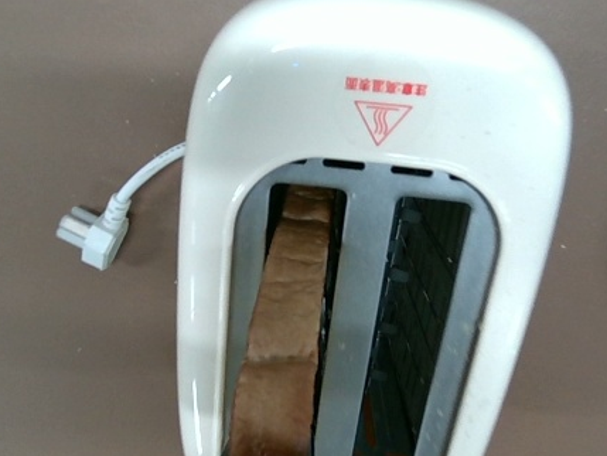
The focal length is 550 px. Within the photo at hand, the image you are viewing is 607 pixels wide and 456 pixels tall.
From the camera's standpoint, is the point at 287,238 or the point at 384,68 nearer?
the point at 384,68

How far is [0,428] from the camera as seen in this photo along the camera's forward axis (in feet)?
1.358

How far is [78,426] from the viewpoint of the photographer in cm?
41.2

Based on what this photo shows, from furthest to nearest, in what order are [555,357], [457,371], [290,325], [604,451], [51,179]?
[604,451] > [555,357] > [51,179] > [457,371] > [290,325]

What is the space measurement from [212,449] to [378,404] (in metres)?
0.072

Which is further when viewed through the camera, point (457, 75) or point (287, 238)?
point (287, 238)

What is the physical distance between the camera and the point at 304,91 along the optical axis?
0.162 metres

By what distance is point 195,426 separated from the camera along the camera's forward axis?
21.1cm

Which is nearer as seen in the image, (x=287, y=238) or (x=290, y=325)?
(x=290, y=325)

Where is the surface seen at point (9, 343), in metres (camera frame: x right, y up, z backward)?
(-0.211, -0.083, -0.387)

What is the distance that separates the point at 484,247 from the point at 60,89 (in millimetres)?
263

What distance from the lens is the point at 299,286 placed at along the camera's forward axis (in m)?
0.163

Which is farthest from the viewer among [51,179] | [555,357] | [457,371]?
[555,357]

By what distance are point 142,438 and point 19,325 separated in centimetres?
12.5

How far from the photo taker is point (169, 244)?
0.357 metres

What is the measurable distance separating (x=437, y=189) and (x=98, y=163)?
0.236 meters

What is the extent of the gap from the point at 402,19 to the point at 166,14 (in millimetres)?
193

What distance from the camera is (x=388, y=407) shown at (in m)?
0.231

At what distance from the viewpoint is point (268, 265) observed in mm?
170

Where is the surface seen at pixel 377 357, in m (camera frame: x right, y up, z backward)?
(0.031, -0.054, -0.226)

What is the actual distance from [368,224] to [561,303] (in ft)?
0.799

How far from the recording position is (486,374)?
0.651 ft

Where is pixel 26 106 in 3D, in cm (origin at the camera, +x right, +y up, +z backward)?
(-16.5, 7.2, -32.8)
